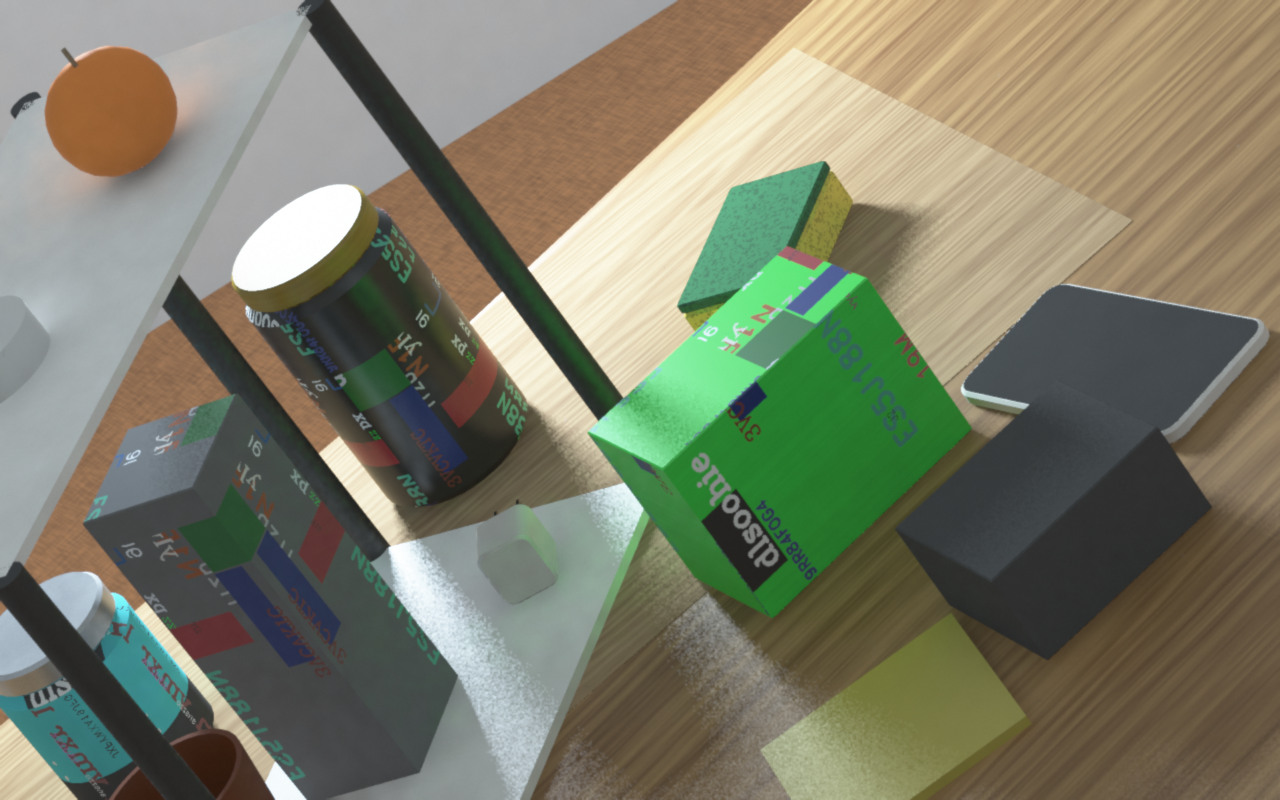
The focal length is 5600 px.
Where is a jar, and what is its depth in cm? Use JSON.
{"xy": [64, 711], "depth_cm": 272.7}
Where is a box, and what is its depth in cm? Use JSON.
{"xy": [1053, 518], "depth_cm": 241.4}
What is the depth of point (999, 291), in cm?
268.5
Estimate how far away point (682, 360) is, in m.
2.595
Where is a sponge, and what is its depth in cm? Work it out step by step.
Location: (762, 231)
Edges: (693, 269), (845, 189)
Size in pixels = sqrt((845 - 693)**2 + (269 - 189)**2) = 172 px
Physical size ~ 8.8 cm
Distance from the camera = focal length * physical size / size in pixels = 5600 * 8.8 / 172 = 286.5 cm
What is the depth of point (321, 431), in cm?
497.6
